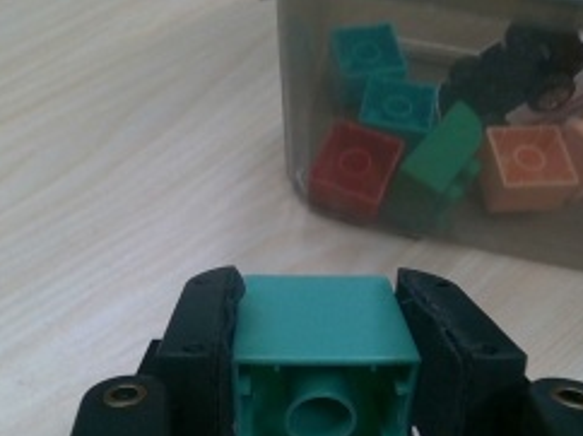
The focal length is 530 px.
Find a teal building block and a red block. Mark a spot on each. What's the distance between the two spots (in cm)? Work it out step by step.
Teal building block: pixel (367, 46), depth ≈ 14.6 cm
Red block: pixel (360, 155), depth ≈ 19.1 cm
Difference in the image plane ≈ 2.0 cm
Depth difference = 19.1 − 14.6 = 4.5 cm
Distance = √(difference in the image plane² + depth difference²) = √(2.0² + 4.5²) = 4.9 cm
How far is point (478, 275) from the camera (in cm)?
22.7
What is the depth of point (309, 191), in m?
0.224
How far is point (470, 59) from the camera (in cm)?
13.8
